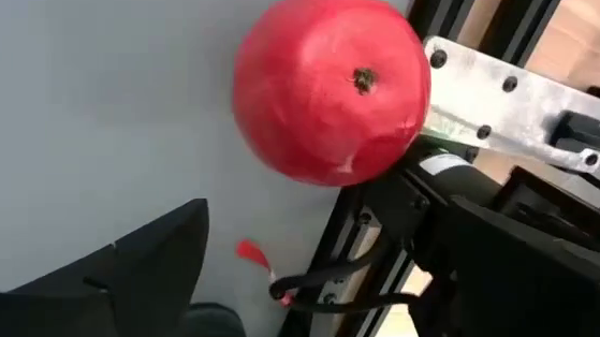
From this vantage point, how far off is the red apple seen at column 332, row 86?
Options: 113 mm | 233 mm
113 mm
what depth is the surface at column 221, row 246 at
Options: 438 mm | 1768 mm | 218 mm | 880 mm
218 mm
Where along the depth axis is the surface at column 187, row 264, counting from the camera?
Options: 90 mm | 45 mm
90 mm
Give the depth of the surface at column 366, row 224 relative to the camera.
Options: 360 mm | 222 mm
222 mm
The surface at column 246, row 66 and the surface at column 390, row 232: which is further from the camera?
Options: the surface at column 390, row 232 | the surface at column 246, row 66
the surface at column 390, row 232
Estimate the distance between the camera and the surface at column 231, row 180.
Options: 321 mm | 198 mm
198 mm
